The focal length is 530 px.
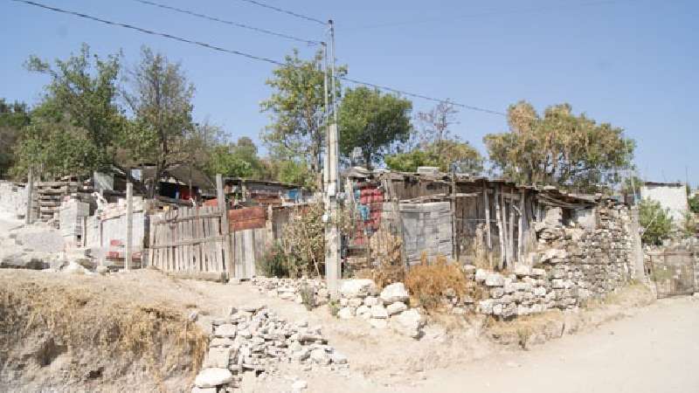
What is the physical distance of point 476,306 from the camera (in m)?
11.7

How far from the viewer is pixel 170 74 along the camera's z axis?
2612cm

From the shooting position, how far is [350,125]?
34.0m

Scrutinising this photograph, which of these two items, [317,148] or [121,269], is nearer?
[121,269]

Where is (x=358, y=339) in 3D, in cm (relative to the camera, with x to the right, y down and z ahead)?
(17, 267, 991)

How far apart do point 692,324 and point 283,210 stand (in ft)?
41.3

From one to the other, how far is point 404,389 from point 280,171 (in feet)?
93.2

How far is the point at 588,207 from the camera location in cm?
1789

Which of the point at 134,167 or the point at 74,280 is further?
the point at 134,167

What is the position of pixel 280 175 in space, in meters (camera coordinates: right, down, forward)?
(-4.31, -1.29, 33.31)

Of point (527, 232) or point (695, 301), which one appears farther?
point (695, 301)

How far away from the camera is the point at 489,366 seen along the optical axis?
34.7 ft

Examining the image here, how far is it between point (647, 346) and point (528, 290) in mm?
3200

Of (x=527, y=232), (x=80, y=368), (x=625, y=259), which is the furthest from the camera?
(x=625, y=259)

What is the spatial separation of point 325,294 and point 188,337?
10.2ft

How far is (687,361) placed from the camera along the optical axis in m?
11.6

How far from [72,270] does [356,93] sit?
27532 mm

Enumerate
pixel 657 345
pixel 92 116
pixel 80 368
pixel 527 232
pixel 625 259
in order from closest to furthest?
pixel 80 368, pixel 657 345, pixel 527 232, pixel 625 259, pixel 92 116

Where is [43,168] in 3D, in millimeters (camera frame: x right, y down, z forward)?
(-15285, -1417, 26469)

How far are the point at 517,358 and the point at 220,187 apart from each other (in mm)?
7830

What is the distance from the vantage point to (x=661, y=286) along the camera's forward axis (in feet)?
67.3

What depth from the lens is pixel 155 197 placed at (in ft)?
77.9

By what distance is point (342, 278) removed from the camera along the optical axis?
11.4 meters
